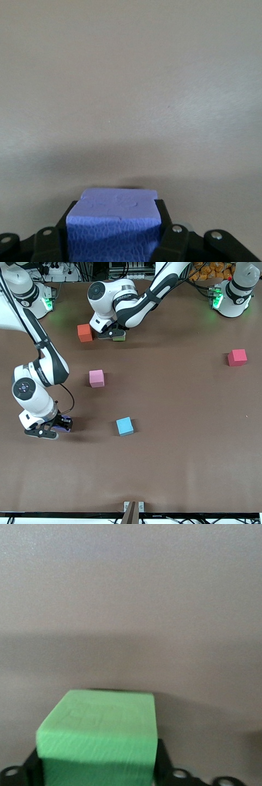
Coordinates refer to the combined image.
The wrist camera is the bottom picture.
how far apart the green block at (97, 722) and the surface at (40, 557)
I need it in cm. Answer: Somewhere around 11.6 cm.
Estimate the distance from the camera to the green block at (97, 722). I need it in cm. Answer: The depth is 12.8 cm.
I need to know which is nearer the camera, the surface at (50, 757) or the surface at (172, 556). Answer: The closer one is the surface at (50, 757).
The surface at (36, 641) closer than 30 cm to the lens? Yes or no? Answer: Yes
What depth would a depth sensor at the camera report for the surface at (40, 557)? I need it in cm. Answer: 16.3 cm, roughly.
